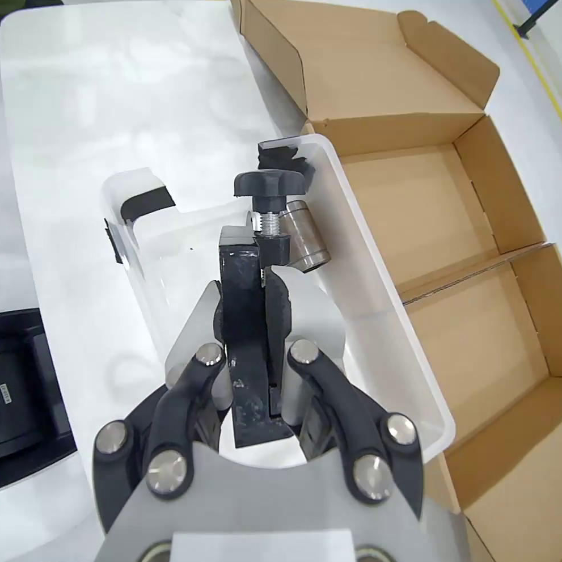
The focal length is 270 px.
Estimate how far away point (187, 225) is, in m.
0.298
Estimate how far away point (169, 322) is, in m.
0.276
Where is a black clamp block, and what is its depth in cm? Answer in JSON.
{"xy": [247, 339], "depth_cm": 12.1}
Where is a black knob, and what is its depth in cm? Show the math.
Position in the image: (270, 183)
Opposite edges: (270, 169), (270, 211)
Apparent span = 211 − 169 = 42 px
True span ≈ 1.9 cm
Depth = focal length × true span ÷ apparent span = 270 × 1.9 ÷ 42 = 12.2 cm
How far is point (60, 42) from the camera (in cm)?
29.9
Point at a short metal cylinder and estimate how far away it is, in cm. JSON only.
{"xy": [307, 243], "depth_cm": 27.2}
